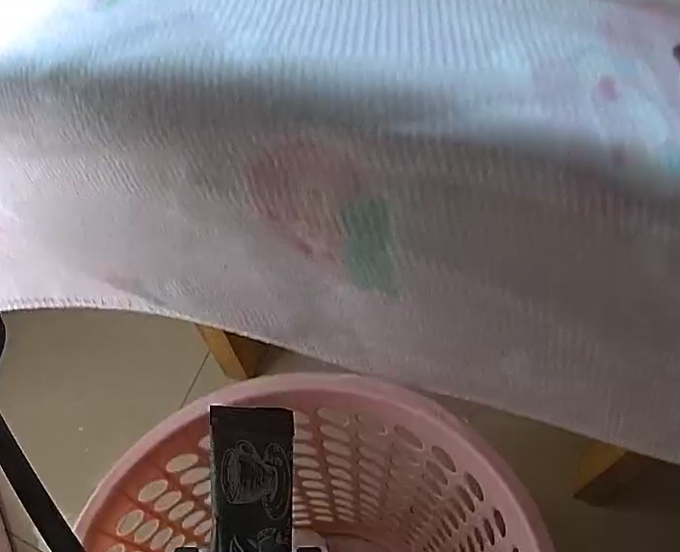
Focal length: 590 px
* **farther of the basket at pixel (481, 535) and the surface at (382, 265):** the basket at pixel (481, 535)
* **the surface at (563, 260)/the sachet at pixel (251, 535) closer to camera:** the surface at (563, 260)
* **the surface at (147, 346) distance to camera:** 54.9 cm
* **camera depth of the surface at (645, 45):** 9.3 cm
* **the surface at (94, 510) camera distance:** 25.4 cm
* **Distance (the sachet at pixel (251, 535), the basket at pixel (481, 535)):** 21.6 cm
